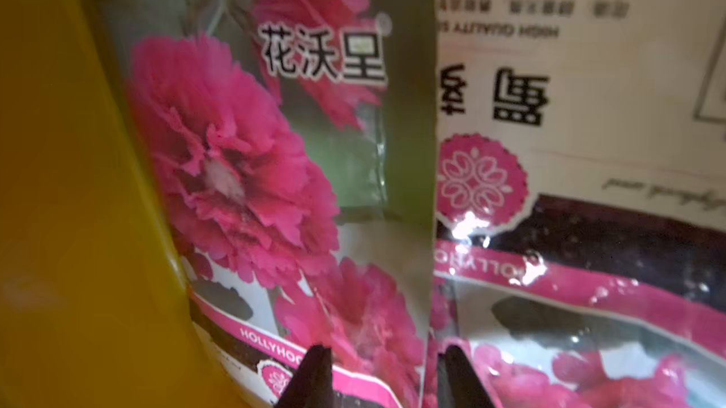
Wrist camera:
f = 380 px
- Is the flower-fronted bag at (x=234, y=159) to the gripper's left or to its right?
- Left.
- Relative to the hand, does the white-panelled bag at (x=616, y=101) fall on the left or right?
- Right.
- Please report the distance between the lens and the white-panelled bag at (x=616, y=101). [inches] Roughly is fine.
- 3 inches.
